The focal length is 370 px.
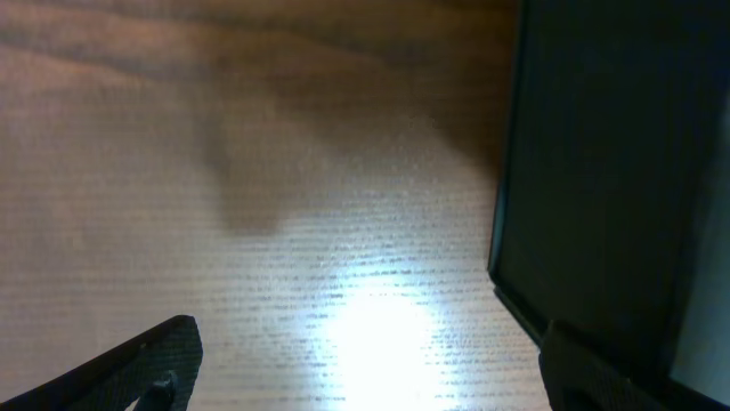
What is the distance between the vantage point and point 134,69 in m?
0.128

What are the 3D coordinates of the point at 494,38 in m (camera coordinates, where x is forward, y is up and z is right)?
(0.131, 0.060, 0.045)

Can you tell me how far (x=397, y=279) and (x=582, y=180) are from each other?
0.081m

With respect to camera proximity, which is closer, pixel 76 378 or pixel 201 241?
pixel 76 378

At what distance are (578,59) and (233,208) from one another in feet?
0.400

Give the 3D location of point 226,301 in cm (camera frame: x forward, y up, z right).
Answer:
(15.1, -3.9, -5.8)

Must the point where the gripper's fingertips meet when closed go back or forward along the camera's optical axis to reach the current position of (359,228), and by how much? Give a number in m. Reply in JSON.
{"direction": "forward", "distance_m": 0.051}

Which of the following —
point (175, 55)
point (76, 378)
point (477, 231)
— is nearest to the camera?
point (76, 378)

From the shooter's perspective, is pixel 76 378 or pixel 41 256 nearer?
pixel 76 378

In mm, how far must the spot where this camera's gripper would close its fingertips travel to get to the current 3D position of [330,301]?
60

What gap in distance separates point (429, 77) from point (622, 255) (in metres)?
0.085

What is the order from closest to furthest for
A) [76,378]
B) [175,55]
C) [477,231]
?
1. [76,378]
2. [175,55]
3. [477,231]

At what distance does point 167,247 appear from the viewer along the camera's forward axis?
0.472 ft

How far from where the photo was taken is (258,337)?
156 mm

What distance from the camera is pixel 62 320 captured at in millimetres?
149

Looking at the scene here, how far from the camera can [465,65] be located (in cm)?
13.3

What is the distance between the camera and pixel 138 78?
12.8 cm

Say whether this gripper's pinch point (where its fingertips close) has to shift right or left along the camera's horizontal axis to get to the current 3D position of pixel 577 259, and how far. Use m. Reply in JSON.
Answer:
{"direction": "right", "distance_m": 0.055}

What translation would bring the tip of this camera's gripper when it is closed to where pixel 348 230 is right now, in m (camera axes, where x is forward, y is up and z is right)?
(0.051, 0.024, -0.007)

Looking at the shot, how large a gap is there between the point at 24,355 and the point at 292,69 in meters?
0.161

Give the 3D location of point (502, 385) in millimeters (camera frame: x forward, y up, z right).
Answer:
(168, -82, 61)

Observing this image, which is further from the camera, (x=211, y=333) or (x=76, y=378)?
(x=211, y=333)

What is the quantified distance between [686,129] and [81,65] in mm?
170

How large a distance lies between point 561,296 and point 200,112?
132 millimetres

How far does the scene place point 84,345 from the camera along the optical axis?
0.500 ft

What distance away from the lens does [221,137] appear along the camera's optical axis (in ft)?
0.442

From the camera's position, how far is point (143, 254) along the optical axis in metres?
0.144
